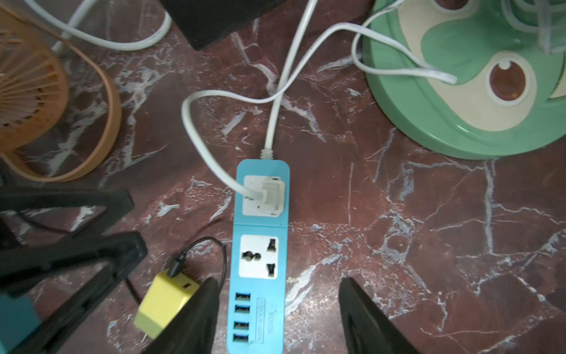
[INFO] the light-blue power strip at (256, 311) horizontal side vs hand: left
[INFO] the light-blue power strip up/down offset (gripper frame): 8.7 cm down
